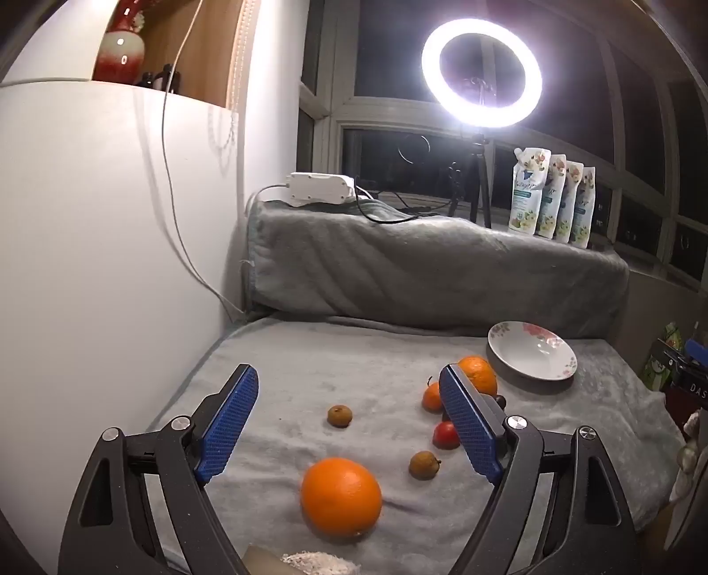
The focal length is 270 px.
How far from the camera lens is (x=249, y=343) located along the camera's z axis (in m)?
0.42

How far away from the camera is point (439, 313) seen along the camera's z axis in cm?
46.0

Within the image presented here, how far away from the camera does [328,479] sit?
17.2 cm

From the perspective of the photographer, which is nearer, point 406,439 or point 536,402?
point 406,439

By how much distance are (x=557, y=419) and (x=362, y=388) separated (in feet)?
0.94

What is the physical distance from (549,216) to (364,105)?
865 mm

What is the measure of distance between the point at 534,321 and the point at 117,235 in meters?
0.67

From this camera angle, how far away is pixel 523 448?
0.190ft

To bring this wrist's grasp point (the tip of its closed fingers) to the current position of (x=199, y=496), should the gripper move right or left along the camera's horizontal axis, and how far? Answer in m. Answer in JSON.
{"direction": "left", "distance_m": 0.036}

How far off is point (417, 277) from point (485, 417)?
1.241 ft

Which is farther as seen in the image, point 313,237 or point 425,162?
point 425,162

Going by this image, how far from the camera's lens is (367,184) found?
3.832ft

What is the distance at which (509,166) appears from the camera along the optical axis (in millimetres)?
1005

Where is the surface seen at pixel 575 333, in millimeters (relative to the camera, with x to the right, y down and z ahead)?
(498, 87, 440)

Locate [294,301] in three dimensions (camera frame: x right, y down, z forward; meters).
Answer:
(-0.098, 0.014, 0.480)

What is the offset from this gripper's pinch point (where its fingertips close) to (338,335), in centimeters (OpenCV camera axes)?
(-1.7, 3.6, 32.9)

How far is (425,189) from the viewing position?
45.16 inches

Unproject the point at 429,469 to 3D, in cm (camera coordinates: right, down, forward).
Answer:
(7.7, 16.8, 21.3)

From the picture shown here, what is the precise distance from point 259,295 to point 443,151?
41.36 inches

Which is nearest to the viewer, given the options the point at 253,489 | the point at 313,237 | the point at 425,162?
the point at 253,489

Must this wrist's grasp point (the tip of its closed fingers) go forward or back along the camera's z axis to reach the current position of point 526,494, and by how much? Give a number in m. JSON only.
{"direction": "back", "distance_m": 0.089}

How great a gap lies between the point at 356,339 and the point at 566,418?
36.3 centimetres

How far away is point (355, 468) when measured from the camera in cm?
18.4

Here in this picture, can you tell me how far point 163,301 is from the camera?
28.8 centimetres

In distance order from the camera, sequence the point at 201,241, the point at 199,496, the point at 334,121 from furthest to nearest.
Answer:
the point at 334,121 → the point at 201,241 → the point at 199,496

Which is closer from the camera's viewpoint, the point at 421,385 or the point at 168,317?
the point at 168,317

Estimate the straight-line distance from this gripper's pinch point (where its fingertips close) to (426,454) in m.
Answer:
0.17
